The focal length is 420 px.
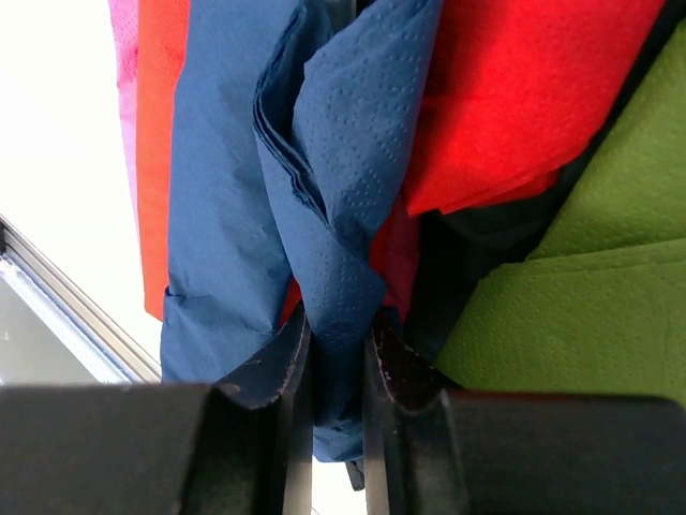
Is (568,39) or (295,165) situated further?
(295,165)

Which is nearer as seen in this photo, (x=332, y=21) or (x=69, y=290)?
(x=332, y=21)

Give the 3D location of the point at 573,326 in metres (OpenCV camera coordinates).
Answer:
(0.052, 0.014, 0.094)

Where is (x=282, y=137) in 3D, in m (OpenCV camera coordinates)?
(-0.015, -0.031, 0.103)

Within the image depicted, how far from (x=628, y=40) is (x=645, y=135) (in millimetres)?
17

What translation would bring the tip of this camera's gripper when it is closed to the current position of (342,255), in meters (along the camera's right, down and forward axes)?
(0.001, -0.019, -0.051)

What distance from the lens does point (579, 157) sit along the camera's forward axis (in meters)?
0.087

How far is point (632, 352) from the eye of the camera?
3.46 inches

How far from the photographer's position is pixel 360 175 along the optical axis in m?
0.090

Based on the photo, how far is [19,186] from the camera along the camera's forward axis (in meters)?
0.565

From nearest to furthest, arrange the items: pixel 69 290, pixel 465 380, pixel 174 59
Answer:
pixel 465 380 → pixel 174 59 → pixel 69 290

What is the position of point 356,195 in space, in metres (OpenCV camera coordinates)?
(0.003, -0.015, 0.092)

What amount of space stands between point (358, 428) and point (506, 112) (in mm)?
95

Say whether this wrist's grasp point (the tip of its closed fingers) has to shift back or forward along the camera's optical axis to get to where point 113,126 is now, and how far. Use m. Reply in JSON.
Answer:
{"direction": "forward", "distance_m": 0.254}

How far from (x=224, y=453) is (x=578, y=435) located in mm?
30

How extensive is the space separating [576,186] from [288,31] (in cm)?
7.3

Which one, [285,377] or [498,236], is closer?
[285,377]

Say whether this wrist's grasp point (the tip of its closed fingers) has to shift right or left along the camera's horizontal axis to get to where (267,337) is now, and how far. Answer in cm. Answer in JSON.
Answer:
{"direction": "left", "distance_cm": 2.3}

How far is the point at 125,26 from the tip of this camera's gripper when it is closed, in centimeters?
14.2

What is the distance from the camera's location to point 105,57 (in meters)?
0.380

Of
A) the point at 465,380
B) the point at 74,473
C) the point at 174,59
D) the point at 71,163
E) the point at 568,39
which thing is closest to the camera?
the point at 74,473

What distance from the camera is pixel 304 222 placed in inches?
3.95

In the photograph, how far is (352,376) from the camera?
0.378 feet

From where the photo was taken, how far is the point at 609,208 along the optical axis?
0.083m

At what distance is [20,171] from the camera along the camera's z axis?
550mm

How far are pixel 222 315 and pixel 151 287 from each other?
77 millimetres

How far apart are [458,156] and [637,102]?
3.3 cm
